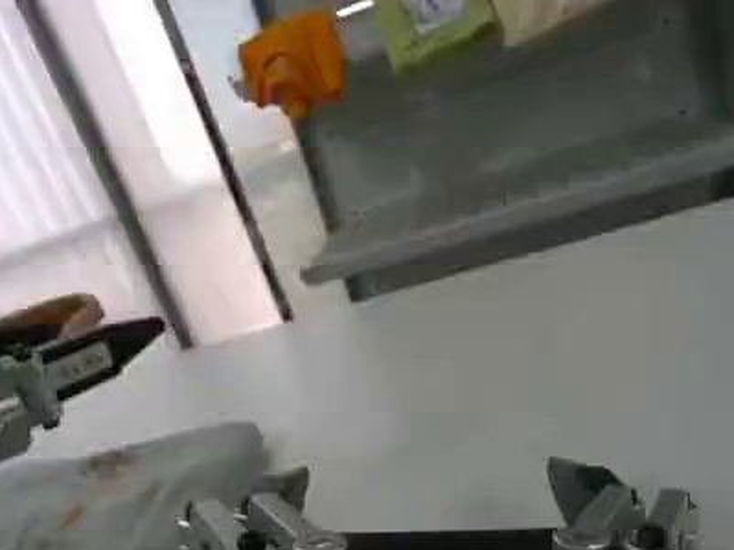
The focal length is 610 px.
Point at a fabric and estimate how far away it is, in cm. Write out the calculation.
Location: (436, 35)
Endpoints: (383, 35), (479, 35)
Apparent size = 479 - 383 = 96 px
Actual size: about 16.3 cm
Distance = focal length * actual size / apparent size = 610 * 16.3 / 96 = 103.6 cm
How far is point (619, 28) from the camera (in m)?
1.312
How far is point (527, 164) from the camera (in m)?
1.410
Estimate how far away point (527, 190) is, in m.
1.193
